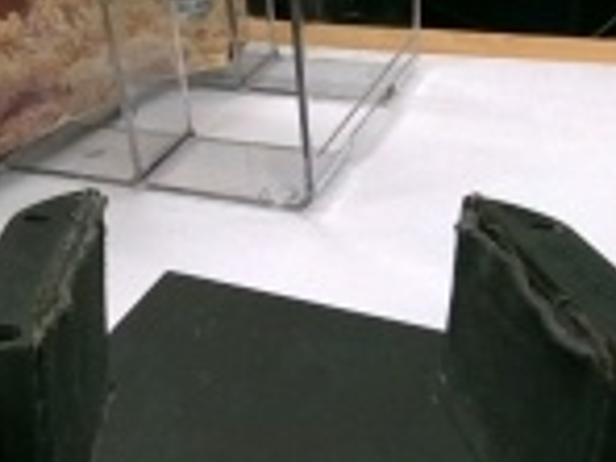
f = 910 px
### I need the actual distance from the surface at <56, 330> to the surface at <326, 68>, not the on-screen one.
40.3 centimeters

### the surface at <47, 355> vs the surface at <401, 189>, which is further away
the surface at <401, 189>

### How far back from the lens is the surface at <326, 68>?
47.0 centimeters

